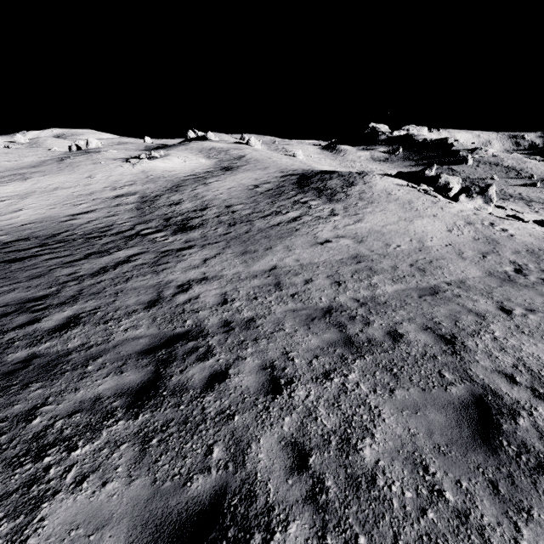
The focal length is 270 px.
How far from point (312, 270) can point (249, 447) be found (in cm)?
815

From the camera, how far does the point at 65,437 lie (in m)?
3.60

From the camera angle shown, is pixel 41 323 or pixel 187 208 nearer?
pixel 41 323

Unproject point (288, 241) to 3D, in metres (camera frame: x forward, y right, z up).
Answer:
(14.44, 0.88, 1.60)

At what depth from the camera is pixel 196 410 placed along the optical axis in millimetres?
4078

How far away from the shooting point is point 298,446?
3.46 meters

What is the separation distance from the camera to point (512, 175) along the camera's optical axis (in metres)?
69.7

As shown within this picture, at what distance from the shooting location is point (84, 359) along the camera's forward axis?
5.48m

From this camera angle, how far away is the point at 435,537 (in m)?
2.53

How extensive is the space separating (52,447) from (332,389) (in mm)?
3957

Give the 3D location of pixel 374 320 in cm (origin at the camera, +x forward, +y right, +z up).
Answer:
(715, 269, -126)

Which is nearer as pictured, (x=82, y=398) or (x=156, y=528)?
(x=156, y=528)

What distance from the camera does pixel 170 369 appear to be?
515cm

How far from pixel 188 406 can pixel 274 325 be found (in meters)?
3.13

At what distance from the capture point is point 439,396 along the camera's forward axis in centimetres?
436

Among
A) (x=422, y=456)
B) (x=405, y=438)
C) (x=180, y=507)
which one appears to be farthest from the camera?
(x=405, y=438)

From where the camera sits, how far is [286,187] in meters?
28.5

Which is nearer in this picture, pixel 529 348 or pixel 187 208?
pixel 529 348

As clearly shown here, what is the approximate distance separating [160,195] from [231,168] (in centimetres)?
1770

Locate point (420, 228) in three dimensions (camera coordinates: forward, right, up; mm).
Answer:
(16922, 9228, 2723)

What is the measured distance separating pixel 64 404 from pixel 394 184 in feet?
98.6

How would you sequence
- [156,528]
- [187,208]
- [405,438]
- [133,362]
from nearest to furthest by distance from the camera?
[156,528] < [405,438] < [133,362] < [187,208]

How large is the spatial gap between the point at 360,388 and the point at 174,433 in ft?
9.74
